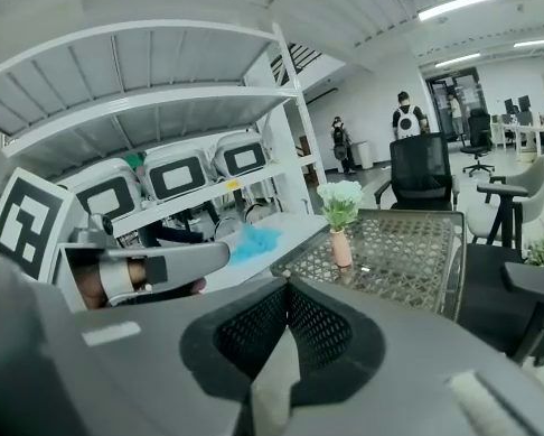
Which sits closer to the camera, the vase at (343, 248) or the surface at (406, 198), in this frame?
vase at (343, 248)
What's the distance from my viewpoint to the surface at (172, 91)? I need it in centimetres. Leave out the unit.
52.6
From where this photo was taken, how far away is the surface at (380, 148)? I need it in centimetres. Leave out the unit.
345.2
In the actual world, the vase at (343, 248) is how far from the surface at (198, 183)? I need it in centimetres. Leave out the unit.
66.3
What's the camera's distance to the surface at (215, 48)? I need it in centimetres. Leave out the unit.
72.7
Which of the surface at (198, 183) and the surface at (310, 177) is at the front, depth-wise?
surface at (198, 183)
Check: the surface at (292, 42) nearer than 100 centimetres to camera? Return a boolean.
False
Distance between the surface at (215, 48) and the surface at (380, 148) please
I need it in centimetres. Leave out the unit.
413.6
